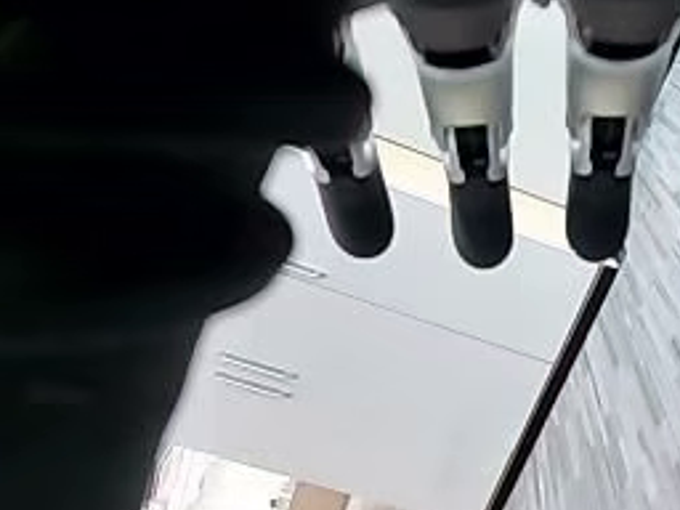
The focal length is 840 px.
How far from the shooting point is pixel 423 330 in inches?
89.20

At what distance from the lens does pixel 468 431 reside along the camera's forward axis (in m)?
2.362

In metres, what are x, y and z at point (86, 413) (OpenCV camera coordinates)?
(-0.022, 0.014, 0.078)

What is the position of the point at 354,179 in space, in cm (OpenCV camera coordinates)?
(0.4, -1.9, 21.9)

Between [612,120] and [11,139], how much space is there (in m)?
0.124

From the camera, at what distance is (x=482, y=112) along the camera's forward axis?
0.548ft

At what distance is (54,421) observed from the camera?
7.6 centimetres

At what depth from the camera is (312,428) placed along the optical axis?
2448 mm

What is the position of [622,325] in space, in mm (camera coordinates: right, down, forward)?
(677, 161, 1945)

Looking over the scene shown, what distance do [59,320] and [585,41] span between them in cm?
10.7

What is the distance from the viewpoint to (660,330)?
1703 mm

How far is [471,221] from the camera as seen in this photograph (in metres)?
0.239

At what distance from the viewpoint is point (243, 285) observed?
0.266 ft

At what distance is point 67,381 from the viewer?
7.5cm
